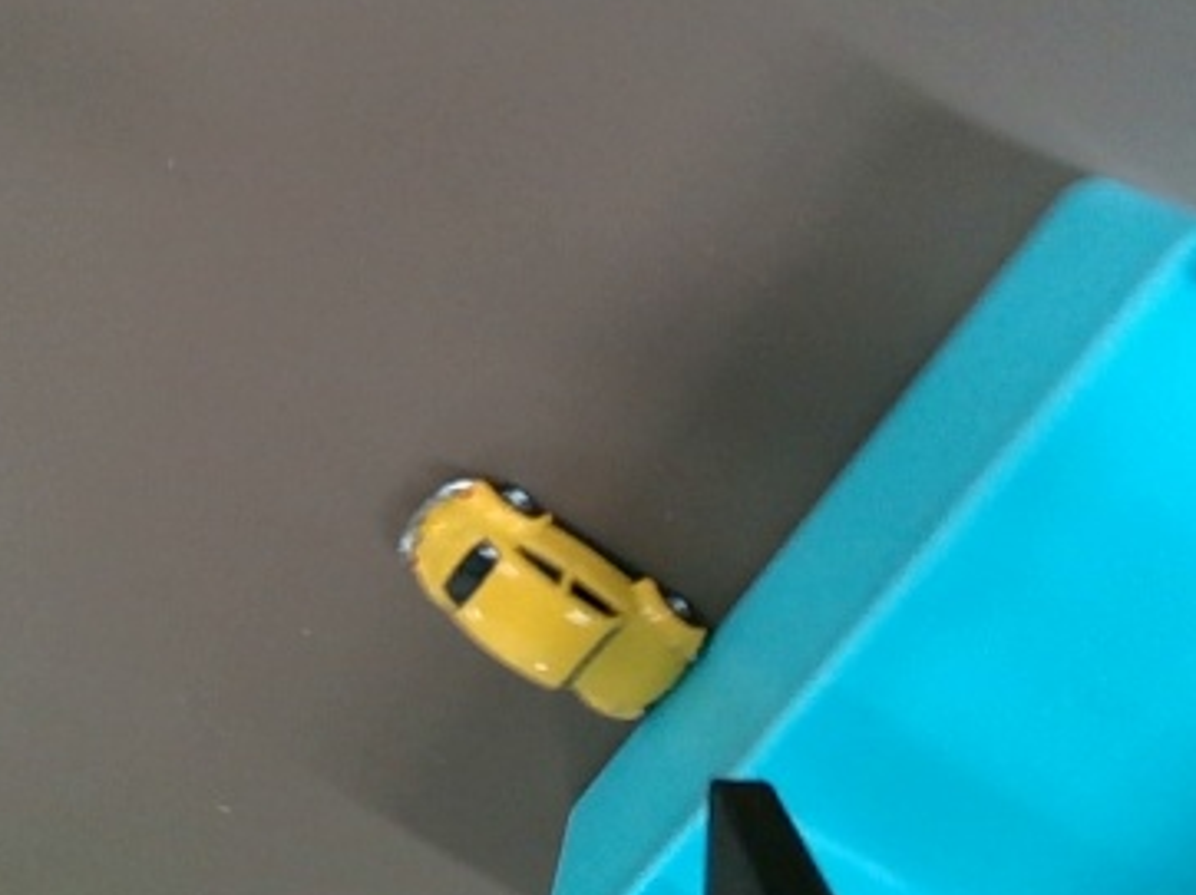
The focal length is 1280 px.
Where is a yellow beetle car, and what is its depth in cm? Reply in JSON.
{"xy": [546, 602], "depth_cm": 43.4}
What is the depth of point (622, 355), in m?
0.429
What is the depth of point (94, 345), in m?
0.455
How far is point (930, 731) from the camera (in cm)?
45.8
